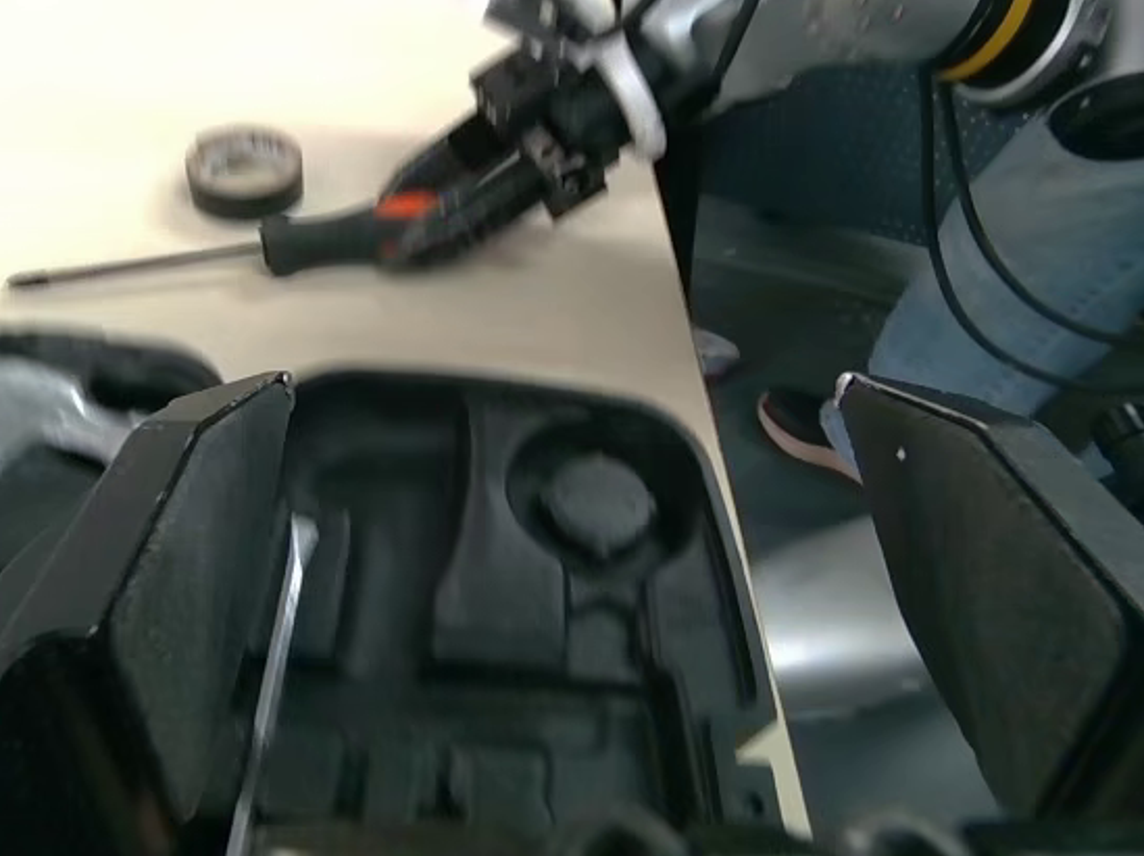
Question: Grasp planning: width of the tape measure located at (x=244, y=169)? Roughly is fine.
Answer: 5 cm.

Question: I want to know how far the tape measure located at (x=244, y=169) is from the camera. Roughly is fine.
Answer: 36 cm.

